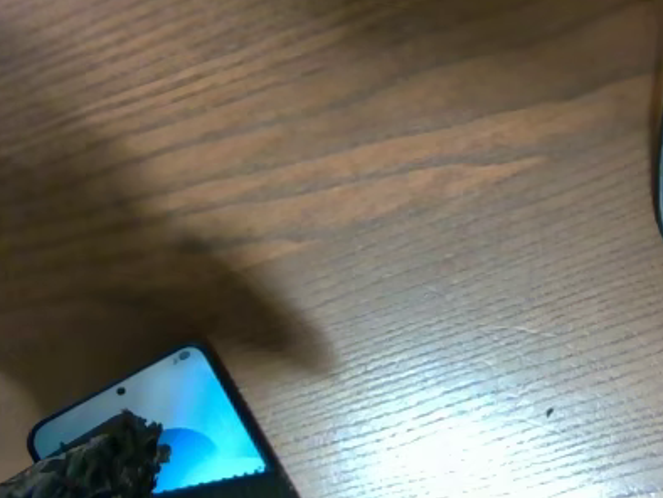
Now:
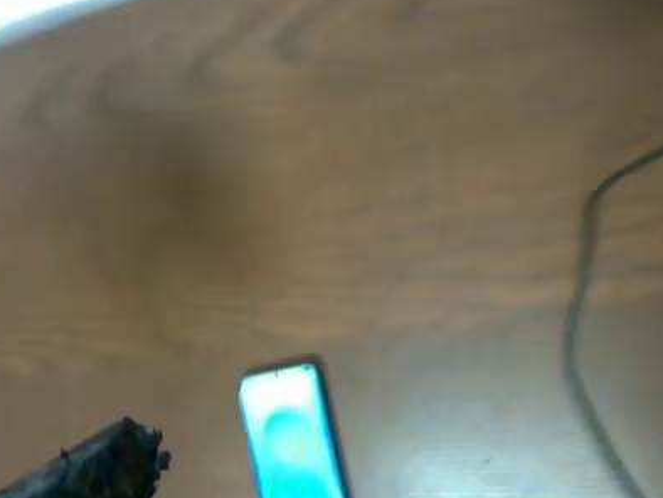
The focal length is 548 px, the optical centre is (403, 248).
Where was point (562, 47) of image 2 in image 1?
out of view
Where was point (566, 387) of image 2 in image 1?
[660, 259]
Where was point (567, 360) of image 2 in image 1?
[656, 214]
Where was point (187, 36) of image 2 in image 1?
out of view
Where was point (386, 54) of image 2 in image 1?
out of view
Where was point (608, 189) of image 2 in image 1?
out of view
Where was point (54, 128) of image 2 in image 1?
out of view
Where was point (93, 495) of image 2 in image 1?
on the gripper
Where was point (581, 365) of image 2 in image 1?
out of view
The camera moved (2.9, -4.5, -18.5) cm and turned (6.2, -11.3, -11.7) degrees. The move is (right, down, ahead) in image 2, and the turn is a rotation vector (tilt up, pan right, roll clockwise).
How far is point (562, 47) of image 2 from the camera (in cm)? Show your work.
Same point in image 1: out of view, so can't triangulate
Estimated depth ≈ 39.8 cm
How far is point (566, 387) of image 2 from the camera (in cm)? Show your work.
Same point in image 1: (660, 259)
Lens distortion: small
Without the rotation = (660, 259) rotated by (-6.2, 11.3, 11.7) degrees = (796, 395)
Shift in x = 796 - 566 = 230 px
Pixels from centre = 796 - 403 = 393 px
Depth = (focal length * move right - pixels from centre * move ahead) / shift = (548 * 2.9 - 393 * (-18.5)) / 230 = (1589.2 - (-7270.5)) / 230 = 8859.7 / 230 = 38.5 cm
